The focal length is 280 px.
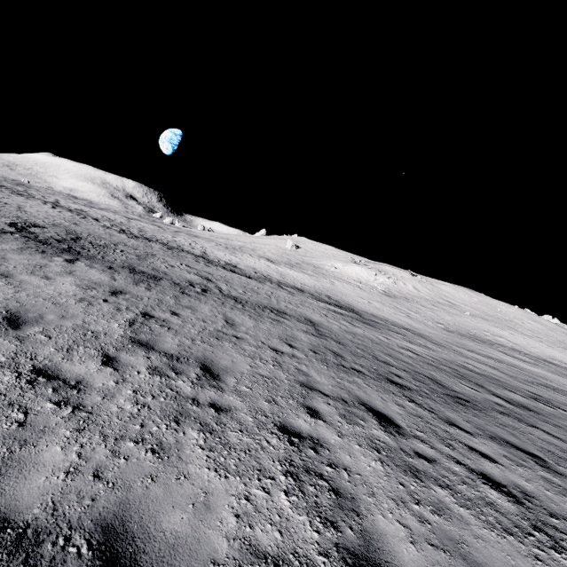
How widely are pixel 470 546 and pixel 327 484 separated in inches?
77.2

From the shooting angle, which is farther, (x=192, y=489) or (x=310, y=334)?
(x=310, y=334)

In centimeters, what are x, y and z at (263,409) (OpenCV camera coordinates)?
(-38, 243, 546)

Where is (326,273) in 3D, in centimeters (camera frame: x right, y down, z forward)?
(744, -162, 4871)

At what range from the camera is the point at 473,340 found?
30460 mm

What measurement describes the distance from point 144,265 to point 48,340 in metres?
11.3

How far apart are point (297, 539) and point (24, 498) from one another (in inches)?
109

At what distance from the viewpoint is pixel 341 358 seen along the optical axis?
1032 cm

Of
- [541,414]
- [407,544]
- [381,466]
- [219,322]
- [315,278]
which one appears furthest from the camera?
[315,278]

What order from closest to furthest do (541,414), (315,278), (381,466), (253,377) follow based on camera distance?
(381,466), (253,377), (541,414), (315,278)

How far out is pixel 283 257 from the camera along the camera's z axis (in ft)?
185

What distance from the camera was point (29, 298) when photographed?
716cm

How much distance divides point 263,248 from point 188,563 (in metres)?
66.7

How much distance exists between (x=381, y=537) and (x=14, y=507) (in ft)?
12.8

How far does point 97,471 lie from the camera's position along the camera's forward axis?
3182mm

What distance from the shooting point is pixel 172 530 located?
9.24 ft

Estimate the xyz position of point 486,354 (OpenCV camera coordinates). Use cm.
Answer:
(1776, 623, 2479)

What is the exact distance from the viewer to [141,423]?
4110 mm

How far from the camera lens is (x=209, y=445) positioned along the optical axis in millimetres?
4089

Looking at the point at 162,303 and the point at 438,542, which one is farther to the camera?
the point at 162,303

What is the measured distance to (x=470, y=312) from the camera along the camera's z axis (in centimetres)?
4645

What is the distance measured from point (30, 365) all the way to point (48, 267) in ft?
24.0
